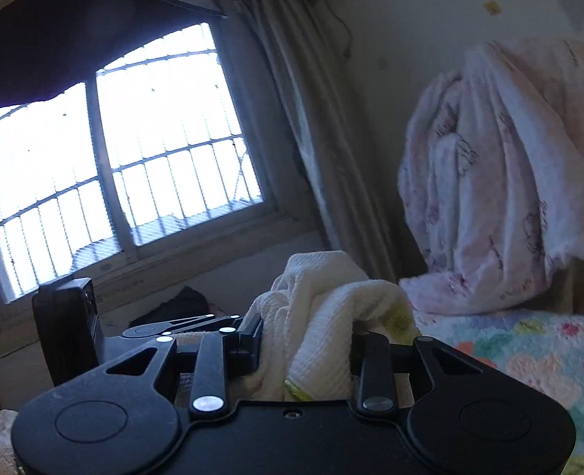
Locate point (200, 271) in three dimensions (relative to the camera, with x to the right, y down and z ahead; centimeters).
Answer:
(-37.7, 13.7, 114.4)

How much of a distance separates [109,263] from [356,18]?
1.625m

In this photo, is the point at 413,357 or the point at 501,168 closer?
the point at 413,357

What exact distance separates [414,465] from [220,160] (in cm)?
150.1

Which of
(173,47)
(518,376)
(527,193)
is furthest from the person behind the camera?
(173,47)

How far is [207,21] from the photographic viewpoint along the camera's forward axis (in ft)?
3.729

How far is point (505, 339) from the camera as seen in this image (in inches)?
15.49

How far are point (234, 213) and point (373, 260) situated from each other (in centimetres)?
64.9

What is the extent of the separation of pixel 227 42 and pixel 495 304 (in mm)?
1552

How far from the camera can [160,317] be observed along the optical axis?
82.3cm

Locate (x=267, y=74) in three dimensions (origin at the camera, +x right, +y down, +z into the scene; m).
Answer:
(-0.121, -0.816, 1.271)

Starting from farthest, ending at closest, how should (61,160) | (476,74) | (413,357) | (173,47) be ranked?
(173,47) → (61,160) → (476,74) → (413,357)

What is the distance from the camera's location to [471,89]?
21.11 inches

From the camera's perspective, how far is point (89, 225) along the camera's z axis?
3.558 feet

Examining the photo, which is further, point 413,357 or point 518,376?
point 518,376

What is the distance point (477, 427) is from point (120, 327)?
4.015ft

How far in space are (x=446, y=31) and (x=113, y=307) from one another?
174.1 centimetres

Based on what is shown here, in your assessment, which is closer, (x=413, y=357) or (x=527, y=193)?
(x=413, y=357)

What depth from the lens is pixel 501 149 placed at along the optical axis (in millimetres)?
487

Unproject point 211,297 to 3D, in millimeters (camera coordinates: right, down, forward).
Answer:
(-338, 248, 1152)

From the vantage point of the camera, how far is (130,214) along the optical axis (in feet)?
3.921

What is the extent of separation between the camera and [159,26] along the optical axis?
0.989m

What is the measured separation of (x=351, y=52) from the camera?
49.49 inches
